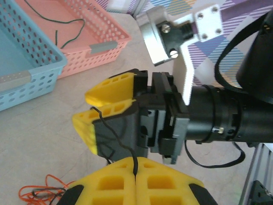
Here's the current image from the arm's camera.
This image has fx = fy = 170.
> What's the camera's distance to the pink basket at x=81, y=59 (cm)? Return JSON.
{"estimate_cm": 33.7}
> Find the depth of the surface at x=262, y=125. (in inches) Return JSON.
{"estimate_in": 5.7}
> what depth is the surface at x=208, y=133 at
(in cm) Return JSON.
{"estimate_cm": 15.4}
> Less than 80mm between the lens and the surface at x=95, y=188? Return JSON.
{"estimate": true}
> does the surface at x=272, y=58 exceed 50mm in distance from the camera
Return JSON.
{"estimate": true}
